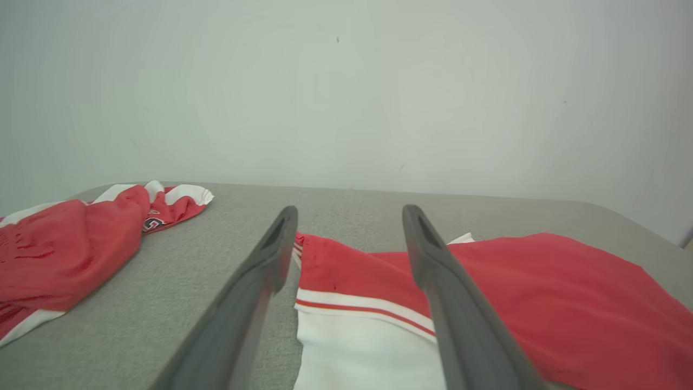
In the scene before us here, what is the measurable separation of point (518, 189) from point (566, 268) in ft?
1.722

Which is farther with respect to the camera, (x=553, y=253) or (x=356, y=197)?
(x=356, y=197)

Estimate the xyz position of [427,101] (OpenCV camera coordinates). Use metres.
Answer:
(0.178, -0.236, 0.579)

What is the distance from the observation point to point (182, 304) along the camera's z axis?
0.219 meters

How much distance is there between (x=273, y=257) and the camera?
0.265 ft

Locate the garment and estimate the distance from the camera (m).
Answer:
[542,304], 0.228 m

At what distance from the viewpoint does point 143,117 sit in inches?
20.41

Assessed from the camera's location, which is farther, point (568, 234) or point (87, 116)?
point (87, 116)

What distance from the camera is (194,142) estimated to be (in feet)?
1.815

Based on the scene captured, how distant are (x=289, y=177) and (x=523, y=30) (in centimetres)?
59.6

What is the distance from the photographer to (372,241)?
0.320 metres

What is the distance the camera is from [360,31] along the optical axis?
0.501 meters

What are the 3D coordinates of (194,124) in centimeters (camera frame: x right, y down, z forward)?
(-31.7, -17.2, 53.8)

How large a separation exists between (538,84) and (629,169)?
1.450 ft

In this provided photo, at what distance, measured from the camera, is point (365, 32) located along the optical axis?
50.3 centimetres

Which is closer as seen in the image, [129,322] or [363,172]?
[129,322]

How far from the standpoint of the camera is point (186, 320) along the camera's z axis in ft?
0.682

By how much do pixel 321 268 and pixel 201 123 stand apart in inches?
19.16
